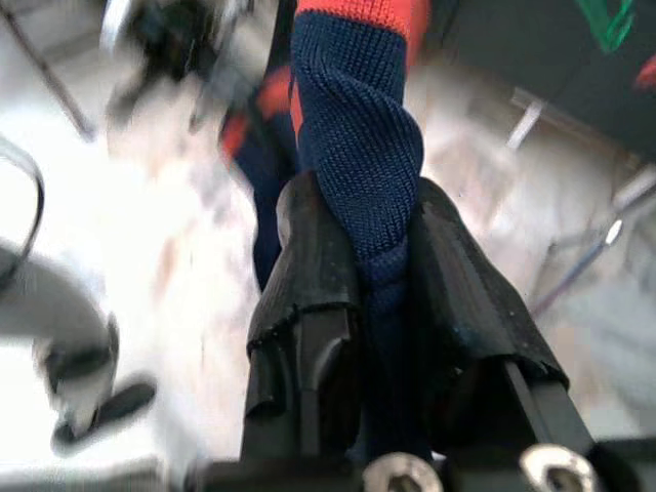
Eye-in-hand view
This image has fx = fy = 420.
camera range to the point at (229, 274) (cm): 104.9
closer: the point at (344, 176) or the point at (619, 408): point at (344, 176)
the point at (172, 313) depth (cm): 97.5
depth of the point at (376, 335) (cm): 6.8
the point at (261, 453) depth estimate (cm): 6.5
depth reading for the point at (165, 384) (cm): 88.9
